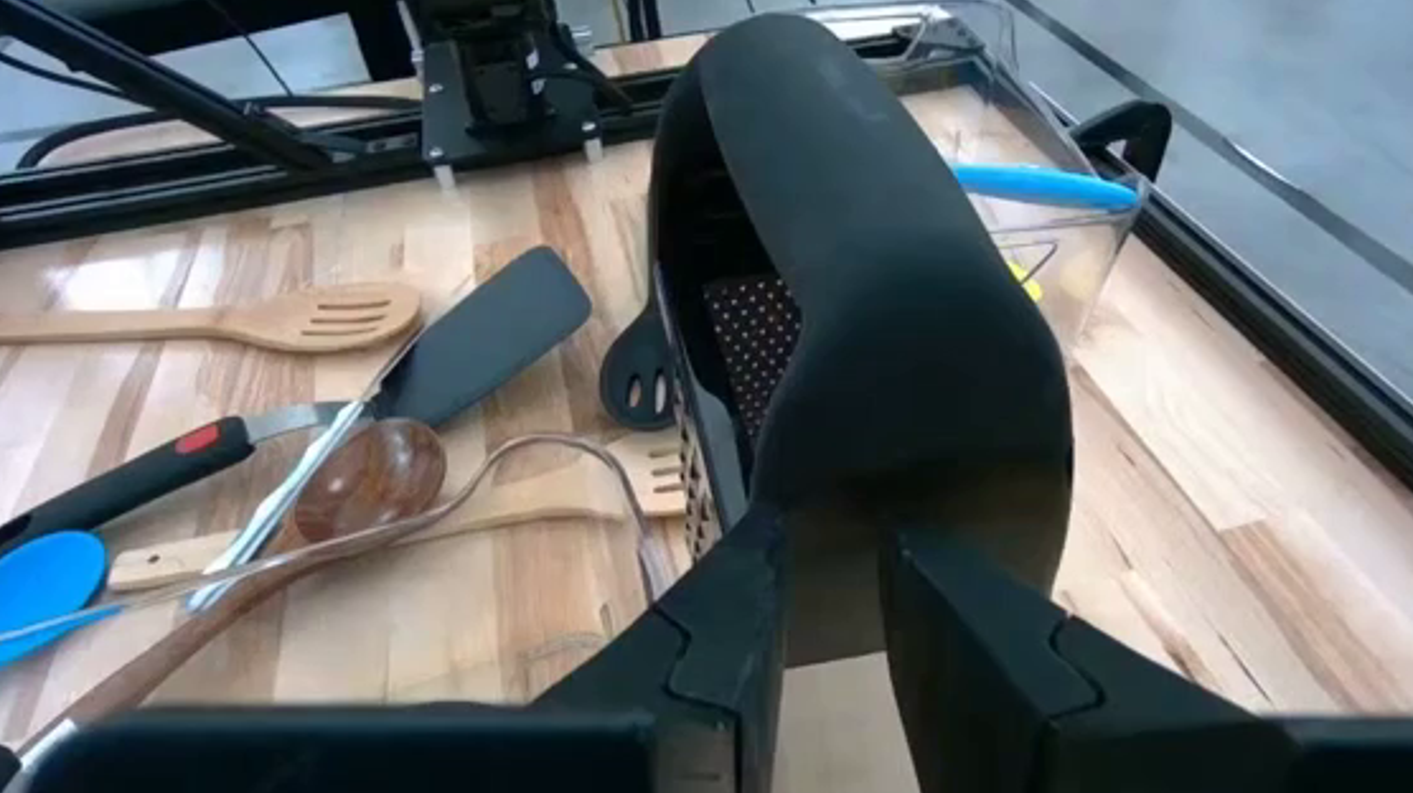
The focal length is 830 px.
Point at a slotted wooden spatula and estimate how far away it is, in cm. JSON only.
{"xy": [222, 326], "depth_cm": 47.6}
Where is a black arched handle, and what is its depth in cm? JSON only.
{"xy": [857, 270], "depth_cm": 10.5}
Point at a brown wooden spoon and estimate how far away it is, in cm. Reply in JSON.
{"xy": [374, 479], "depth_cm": 36.1}
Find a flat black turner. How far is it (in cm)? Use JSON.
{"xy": [489, 334], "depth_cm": 42.4}
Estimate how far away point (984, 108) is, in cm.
63.0
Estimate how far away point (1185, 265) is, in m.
0.48
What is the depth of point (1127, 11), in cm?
287.4
